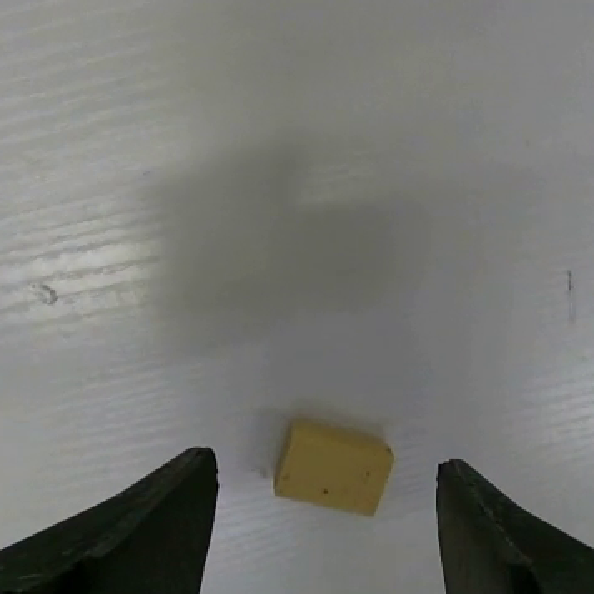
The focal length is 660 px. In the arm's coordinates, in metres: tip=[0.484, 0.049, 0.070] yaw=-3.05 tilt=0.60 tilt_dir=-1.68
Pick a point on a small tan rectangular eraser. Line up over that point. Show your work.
Small tan rectangular eraser: at (336, 468)
Where the gripper would land: (305, 395)
Offset right in the picture ≈ 0.008 m
Offset up in the picture ≈ -0.021 m
Picture right, in the arm's axes = (cos(yaw), sin(yaw)) = (cos(-3.05), sin(-3.05)) = (-0.996, -0.091)
Picture up, in the arm's axes = (-sin(yaw), cos(yaw)) = (0.091, -0.996)
Move = offset right · picture right + offset up · picture up = 0.008 · (-0.996, -0.091) + (-0.021) · (0.091, -0.996) = (-0.010, 0.020) m
New position = tip + move = (0.484, 0.049) + (-0.010, 0.020) = (0.474, 0.069) m
Distance to move = √((-0.010)² + 0.020²) = 0.022 m
Already lined up (within 0.02 m)? 0.022 ≥ 0.02, so no
